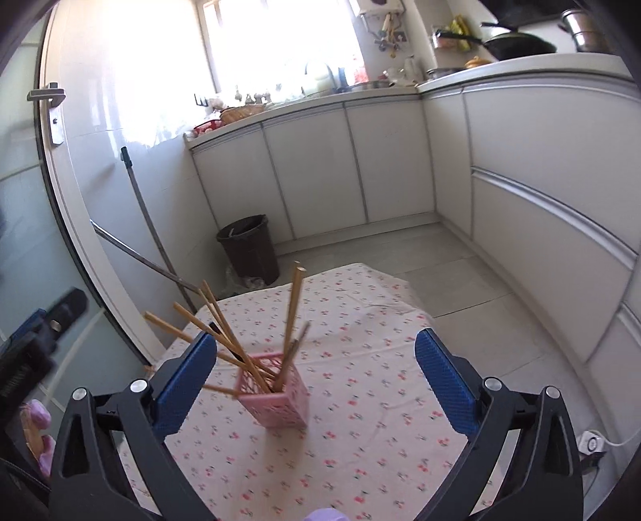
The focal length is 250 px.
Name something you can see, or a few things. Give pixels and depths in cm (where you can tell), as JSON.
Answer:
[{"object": "cherry-print cloth", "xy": [361, 361], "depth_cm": 38.7}, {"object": "pink slotted holder", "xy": [277, 397], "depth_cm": 25.5}, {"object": "white plug", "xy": [593, 443]}, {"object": "dark waste bin", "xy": [250, 249], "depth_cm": 105.0}]

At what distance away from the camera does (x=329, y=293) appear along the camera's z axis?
1.839 feet

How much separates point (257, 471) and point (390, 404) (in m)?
0.215

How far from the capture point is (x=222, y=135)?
103.7cm

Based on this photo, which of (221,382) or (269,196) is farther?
(269,196)

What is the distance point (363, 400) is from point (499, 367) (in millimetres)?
481

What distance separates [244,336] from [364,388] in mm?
279

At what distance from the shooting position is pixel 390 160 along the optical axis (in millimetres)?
1114

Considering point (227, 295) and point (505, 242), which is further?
point (227, 295)

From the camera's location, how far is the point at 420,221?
1.287 meters

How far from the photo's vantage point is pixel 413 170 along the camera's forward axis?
1137mm

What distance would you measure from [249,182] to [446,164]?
96.3cm

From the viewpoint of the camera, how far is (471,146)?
2.330ft

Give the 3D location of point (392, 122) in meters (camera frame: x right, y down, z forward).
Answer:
(0.367, -0.689, 1.016)

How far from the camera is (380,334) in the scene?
0.427 m

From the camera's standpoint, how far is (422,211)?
1.253 m

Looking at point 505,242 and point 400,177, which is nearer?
point 505,242

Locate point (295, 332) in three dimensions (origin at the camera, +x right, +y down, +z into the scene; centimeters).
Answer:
(-4.2, 13.3, 47.8)
